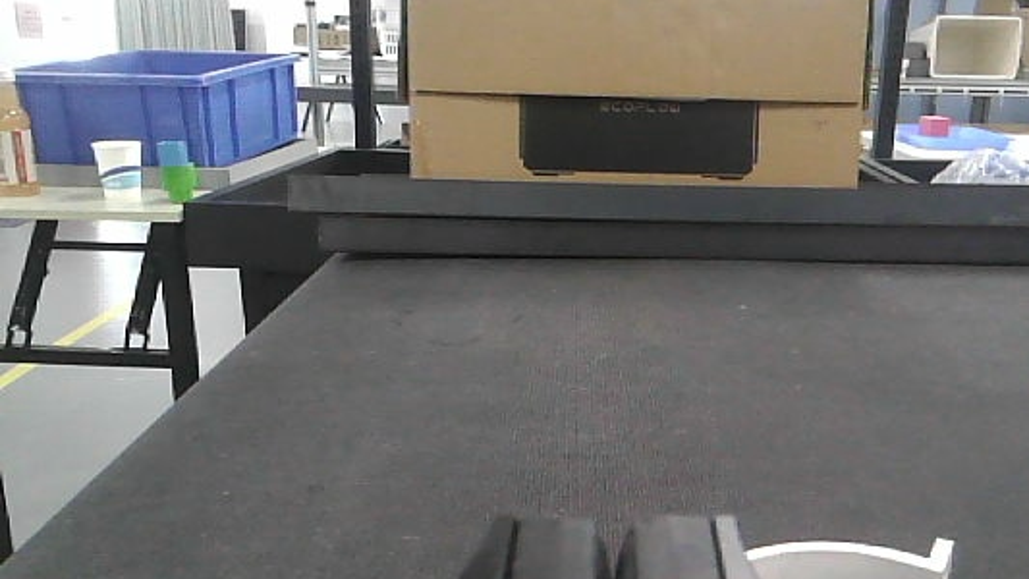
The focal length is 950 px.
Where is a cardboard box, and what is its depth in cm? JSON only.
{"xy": [638, 72], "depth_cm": 93.8}
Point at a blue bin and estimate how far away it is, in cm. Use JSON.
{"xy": [145, 99], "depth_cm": 143.3}
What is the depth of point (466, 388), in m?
0.63
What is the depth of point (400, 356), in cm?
69.3
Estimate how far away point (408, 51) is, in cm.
94.9
